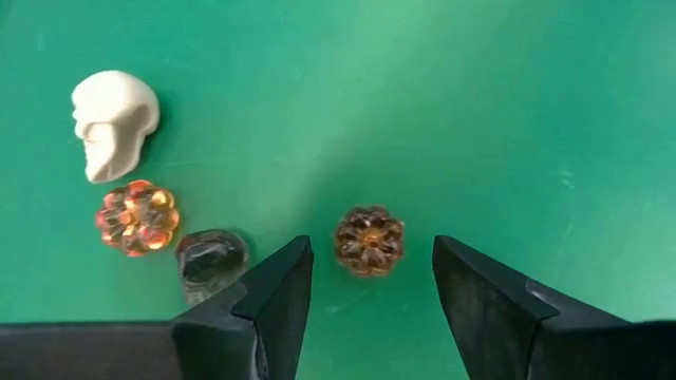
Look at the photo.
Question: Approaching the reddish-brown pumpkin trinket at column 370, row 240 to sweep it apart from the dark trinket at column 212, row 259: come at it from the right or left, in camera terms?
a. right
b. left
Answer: b

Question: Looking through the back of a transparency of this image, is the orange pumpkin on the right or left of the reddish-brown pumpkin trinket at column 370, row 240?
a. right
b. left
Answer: a

